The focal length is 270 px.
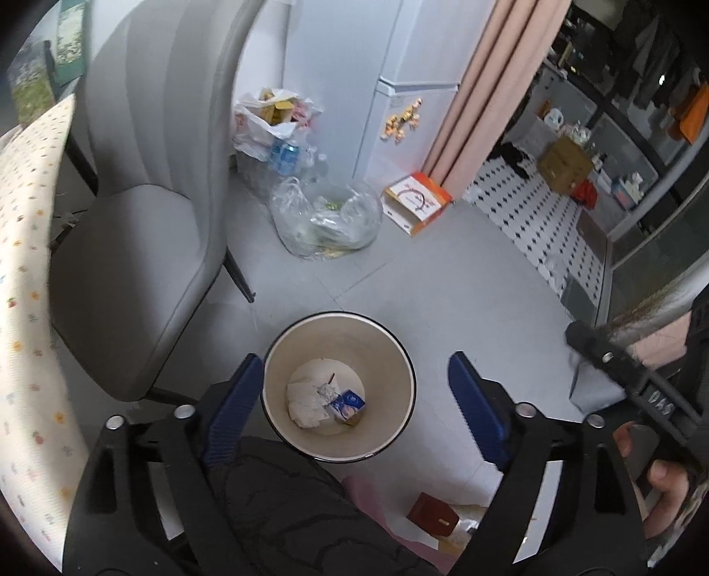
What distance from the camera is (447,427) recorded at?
77.7 centimetres

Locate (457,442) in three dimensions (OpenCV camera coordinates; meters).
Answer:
(0.345, 0.532, 0.756)

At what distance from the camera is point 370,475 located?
26.33 inches

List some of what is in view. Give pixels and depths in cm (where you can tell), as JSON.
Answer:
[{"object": "fridge", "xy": [399, 89], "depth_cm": 62.3}, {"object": "grey chair", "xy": [146, 199], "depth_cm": 44.9}, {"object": "spotted tablecloth", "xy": [22, 288]}, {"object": "crumpled white tissue", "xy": [306, 401], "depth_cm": 54.8}, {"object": "clear rubbish bag", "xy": [328, 221]}, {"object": "cream waste bin", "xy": [390, 377], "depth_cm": 49.3}]

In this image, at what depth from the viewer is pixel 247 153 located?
837mm

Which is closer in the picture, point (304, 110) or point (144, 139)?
point (144, 139)

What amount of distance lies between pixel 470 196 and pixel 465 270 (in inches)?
20.90

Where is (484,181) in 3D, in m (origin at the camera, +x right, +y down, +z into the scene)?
(0.812, -0.640, 1.482)

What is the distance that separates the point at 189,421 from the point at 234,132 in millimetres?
1115

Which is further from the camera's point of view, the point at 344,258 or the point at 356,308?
the point at 344,258

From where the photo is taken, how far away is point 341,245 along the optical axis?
2.966ft

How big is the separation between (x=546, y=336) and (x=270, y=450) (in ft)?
4.07

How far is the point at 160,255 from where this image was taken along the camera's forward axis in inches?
15.78

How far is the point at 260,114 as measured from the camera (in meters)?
0.81

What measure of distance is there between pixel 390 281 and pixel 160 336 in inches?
31.06

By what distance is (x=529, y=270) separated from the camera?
1.20 metres

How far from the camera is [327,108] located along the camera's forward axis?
0.81 meters

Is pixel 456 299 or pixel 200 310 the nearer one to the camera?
pixel 200 310
